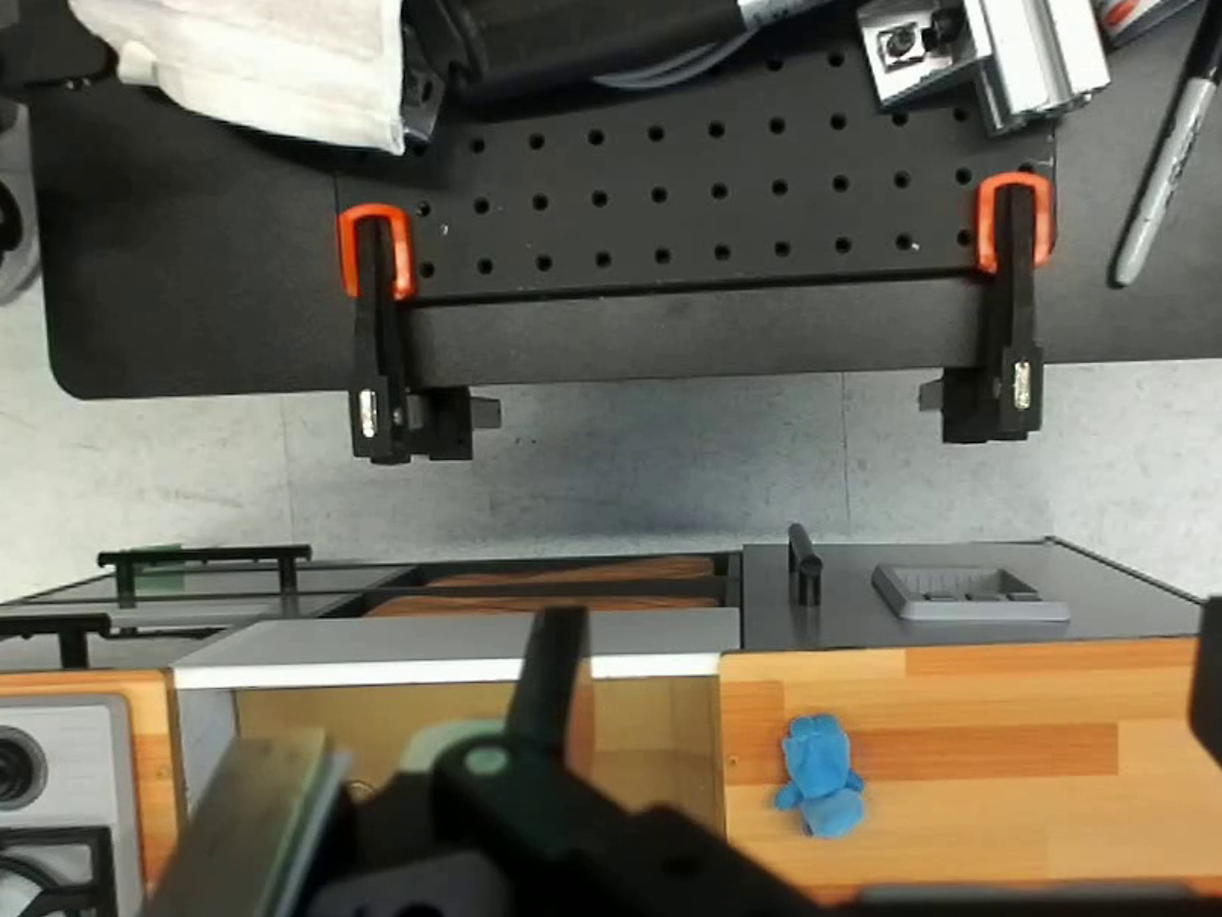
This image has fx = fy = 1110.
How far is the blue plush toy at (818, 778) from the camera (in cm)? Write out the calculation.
Physical size ~ 6.2 cm
Edge pixels: (818, 715), (818, 835)
Size in the image = 835 - 715 = 120 px
Depth = focal length * physical size / size in the image = 1110 * 6.2 / 120 = 57.4 cm
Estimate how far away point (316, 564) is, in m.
1.23
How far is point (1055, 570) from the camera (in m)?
0.93
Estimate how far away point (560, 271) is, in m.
0.58
